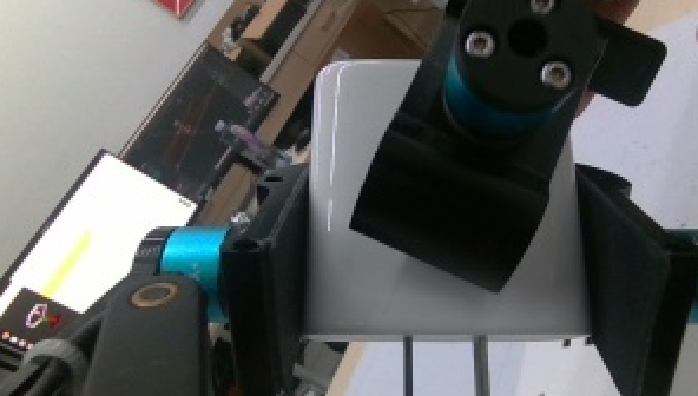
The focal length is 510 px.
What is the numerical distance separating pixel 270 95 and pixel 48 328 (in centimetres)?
105.7

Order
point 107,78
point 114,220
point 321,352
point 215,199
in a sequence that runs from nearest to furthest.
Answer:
point 114,220
point 215,199
point 321,352
point 107,78

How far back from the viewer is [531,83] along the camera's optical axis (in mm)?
79

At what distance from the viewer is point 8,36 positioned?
2.930 metres

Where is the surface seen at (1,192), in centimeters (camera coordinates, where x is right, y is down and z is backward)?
(-182.8, -3.1, -284.9)

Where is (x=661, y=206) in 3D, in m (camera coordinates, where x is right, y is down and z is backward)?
(0.191, 0.005, -0.297)

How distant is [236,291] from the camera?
0.247 feet

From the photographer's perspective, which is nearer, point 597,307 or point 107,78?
point 597,307

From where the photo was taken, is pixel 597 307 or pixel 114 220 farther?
pixel 114 220

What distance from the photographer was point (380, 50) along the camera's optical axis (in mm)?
2779

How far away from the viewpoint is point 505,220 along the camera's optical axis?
9.0cm

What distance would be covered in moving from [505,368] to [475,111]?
29.3 cm

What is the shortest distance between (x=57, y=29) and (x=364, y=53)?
69.12 inches

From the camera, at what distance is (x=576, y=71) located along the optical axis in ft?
0.253

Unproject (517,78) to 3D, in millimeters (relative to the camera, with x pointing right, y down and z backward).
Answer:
(27, -19, -80)

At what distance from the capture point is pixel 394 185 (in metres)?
0.088

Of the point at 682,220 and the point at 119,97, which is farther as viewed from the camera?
the point at 119,97

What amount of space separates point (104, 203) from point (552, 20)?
5.991 feet

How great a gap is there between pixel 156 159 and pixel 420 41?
1.696 meters

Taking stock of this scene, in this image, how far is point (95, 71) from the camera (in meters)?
3.073

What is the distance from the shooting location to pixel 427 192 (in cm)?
9.0

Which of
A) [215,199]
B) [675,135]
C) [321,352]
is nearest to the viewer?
[675,135]

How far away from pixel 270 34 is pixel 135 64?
0.827 meters
